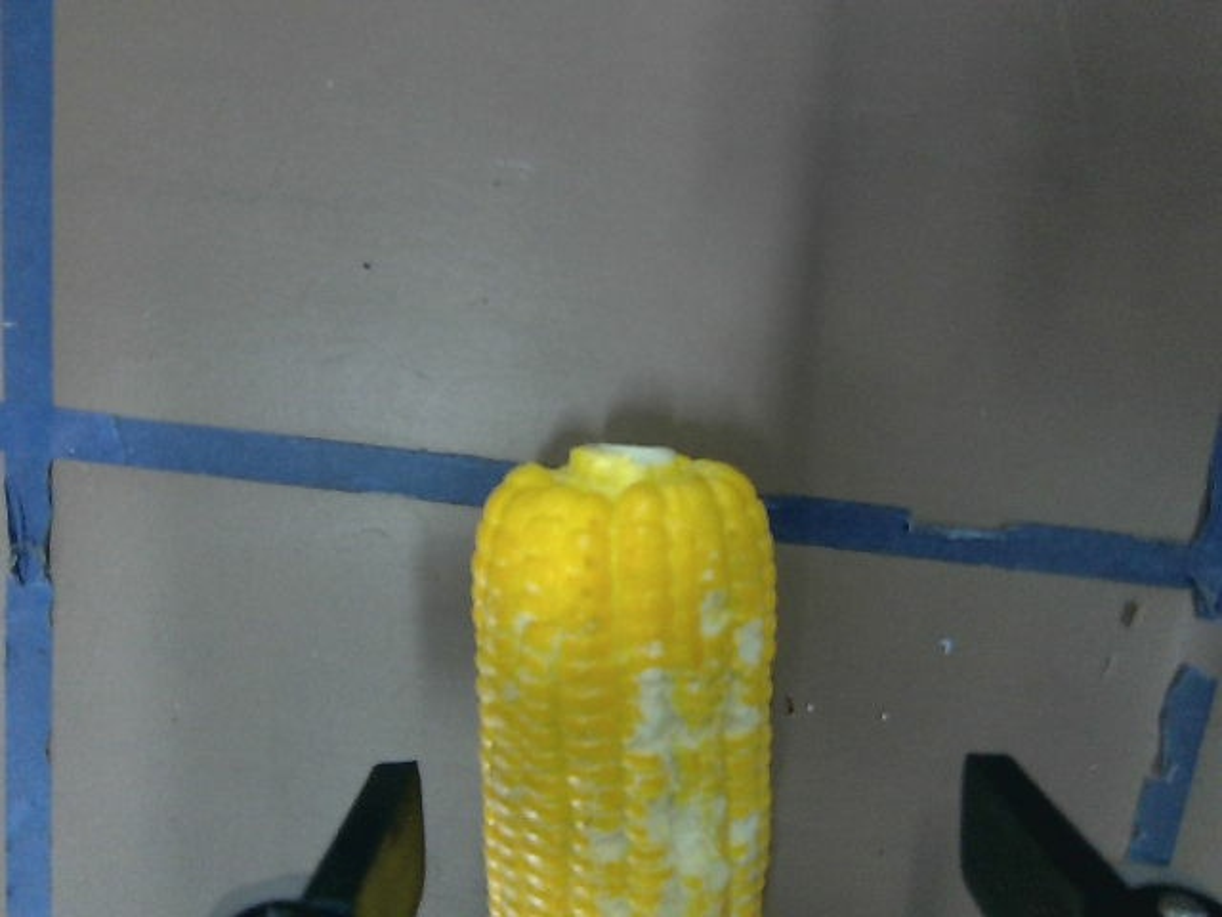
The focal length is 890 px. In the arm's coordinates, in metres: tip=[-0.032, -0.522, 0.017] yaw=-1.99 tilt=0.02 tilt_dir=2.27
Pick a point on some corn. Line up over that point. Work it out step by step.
Corn: at (625, 574)
Spot straight below the gripper: (684, 779)
Offset right in the image ≈ -0.009 m
Offset up in the image ≈ 0.045 m
Image right, in the arm's axes = (cos(yaw), sin(yaw)) = (cos(-1.99), sin(-1.99)) = (-0.407, -0.913)
Image up, in the arm's axes = (-sin(yaw), cos(yaw)) = (0.913, -0.407)
Move = offset right × image right + offset up × image up = -0.009 × (-0.407, -0.913) + 0.045 × (0.913, -0.407) = (0.045, -0.010) m
New position = tip + move = (-0.032, -0.522) + (0.045, -0.010) = (0.013, -0.532) m
Length of the move = √(0.045² + (-0.010)²) = 0.046 m
Already lined up (within 0.02 m)? 0.046 ≥ 0.02, so no
